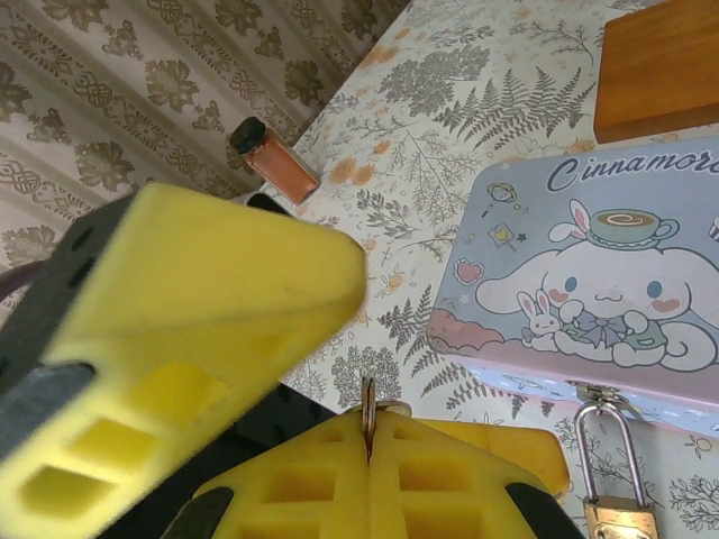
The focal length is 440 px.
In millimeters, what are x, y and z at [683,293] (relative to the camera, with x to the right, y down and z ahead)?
(135, 10, 182)

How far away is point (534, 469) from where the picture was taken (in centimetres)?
12.0

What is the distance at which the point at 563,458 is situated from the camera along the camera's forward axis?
0.389ft

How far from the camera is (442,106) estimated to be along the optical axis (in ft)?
1.55

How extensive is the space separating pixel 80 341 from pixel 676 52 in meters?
0.40

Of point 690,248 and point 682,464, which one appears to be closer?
point 690,248

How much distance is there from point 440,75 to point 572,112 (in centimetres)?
18.9

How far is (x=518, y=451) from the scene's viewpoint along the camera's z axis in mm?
125

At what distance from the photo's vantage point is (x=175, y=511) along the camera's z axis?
10.4 cm

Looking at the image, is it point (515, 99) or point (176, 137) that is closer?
point (515, 99)

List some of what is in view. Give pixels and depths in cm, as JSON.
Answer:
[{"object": "brass padlock", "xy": [616, 514], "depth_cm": 20.0}, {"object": "pale blue cartoon tin", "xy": [584, 281], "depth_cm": 20.9}, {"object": "thin silvery key", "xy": [367, 407], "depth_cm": 8.8}]

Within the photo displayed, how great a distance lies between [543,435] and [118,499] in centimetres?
10.8

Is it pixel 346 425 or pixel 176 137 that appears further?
pixel 176 137

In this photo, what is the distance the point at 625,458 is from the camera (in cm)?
22.6

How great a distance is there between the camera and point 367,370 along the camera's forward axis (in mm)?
354

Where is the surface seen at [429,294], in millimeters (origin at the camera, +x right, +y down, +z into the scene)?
(54, 21, 355)

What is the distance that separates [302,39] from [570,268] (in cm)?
59.8

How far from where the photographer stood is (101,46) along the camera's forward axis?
531 millimetres
